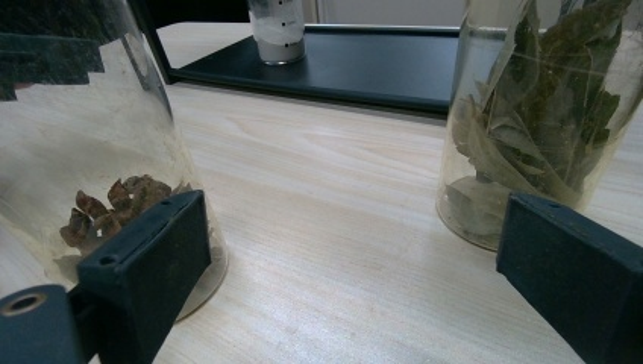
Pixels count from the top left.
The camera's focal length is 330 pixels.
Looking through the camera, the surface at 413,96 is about 27.8 cm away.
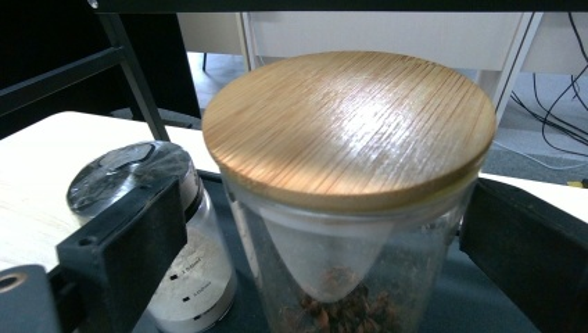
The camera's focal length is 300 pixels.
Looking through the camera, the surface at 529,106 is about 157.5 cm away.
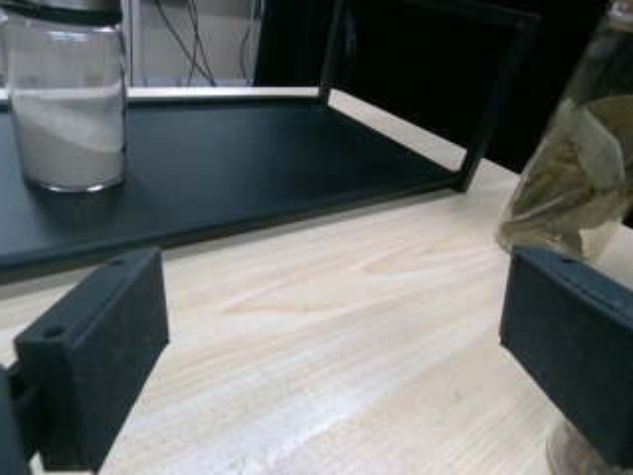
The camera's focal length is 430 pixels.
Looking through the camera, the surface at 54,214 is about 21.5 cm away.
